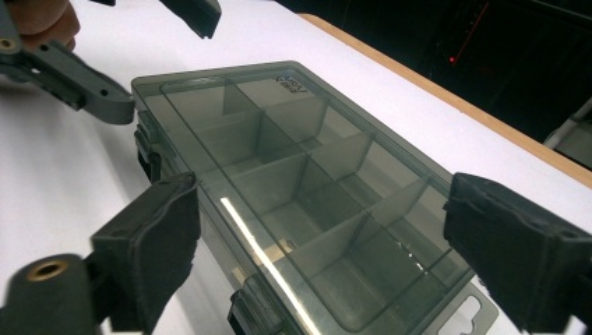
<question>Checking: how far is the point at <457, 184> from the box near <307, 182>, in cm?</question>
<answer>10.1</answer>
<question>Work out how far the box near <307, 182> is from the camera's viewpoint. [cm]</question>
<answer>18.1</answer>
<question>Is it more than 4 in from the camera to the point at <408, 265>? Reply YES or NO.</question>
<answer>YES</answer>
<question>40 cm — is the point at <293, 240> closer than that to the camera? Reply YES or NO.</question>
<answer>YES</answer>
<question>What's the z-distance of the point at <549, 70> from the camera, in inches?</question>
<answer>50.3</answer>
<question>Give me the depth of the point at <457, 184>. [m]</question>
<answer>0.089</answer>
